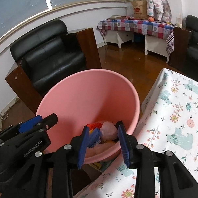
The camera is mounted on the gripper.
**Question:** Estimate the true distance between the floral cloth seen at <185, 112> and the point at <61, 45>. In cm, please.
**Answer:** approximately 133.0 cm

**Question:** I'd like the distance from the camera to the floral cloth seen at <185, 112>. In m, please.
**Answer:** approximately 0.161 m

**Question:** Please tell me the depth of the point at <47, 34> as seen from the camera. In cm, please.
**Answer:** approximately 95.4 cm

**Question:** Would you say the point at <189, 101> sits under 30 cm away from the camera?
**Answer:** yes

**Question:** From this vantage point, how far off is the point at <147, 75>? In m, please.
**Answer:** approximately 0.994 m

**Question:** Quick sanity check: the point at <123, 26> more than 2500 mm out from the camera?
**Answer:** no

